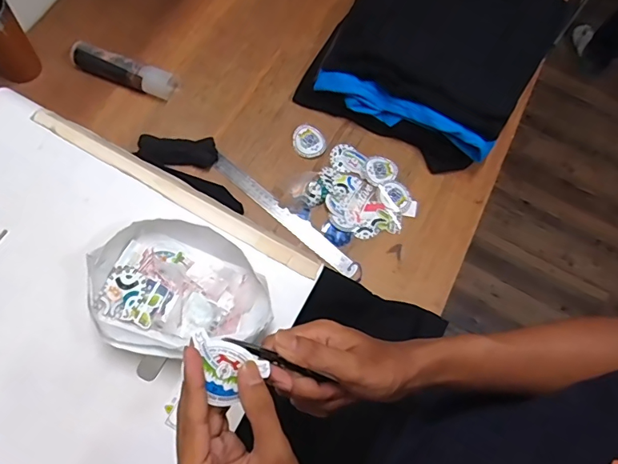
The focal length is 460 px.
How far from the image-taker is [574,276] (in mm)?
1661

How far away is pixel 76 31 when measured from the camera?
884mm

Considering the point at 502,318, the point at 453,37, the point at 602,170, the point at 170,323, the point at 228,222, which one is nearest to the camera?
the point at 170,323

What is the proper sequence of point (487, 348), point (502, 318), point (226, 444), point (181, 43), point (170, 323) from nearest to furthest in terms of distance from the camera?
point (226, 444)
point (487, 348)
point (170, 323)
point (181, 43)
point (502, 318)

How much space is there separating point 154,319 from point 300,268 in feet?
0.604

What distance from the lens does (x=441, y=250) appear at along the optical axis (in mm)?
790

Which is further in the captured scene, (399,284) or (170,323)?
(399,284)

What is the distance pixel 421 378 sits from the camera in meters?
0.378

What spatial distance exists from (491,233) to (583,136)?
61.6 centimetres

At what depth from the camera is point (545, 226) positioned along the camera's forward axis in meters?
1.705

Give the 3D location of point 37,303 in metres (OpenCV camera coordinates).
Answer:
(-0.317, 0.084, 0.533)

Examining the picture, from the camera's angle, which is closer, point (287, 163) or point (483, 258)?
point (287, 163)

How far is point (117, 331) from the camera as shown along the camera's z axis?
1.633 ft

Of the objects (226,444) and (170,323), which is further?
(170,323)

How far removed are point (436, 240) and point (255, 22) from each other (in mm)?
551

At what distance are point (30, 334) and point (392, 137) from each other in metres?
0.639

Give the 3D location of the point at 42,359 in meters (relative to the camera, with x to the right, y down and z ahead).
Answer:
(-0.303, 0.145, 0.518)

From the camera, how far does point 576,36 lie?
1.980 metres

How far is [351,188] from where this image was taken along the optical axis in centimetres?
78.8

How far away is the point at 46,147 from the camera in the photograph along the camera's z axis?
59.1 cm

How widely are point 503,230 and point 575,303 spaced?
0.353 meters

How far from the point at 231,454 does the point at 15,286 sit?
14.40 inches

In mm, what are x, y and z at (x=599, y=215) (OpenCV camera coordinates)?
(1112, -63, 1746)
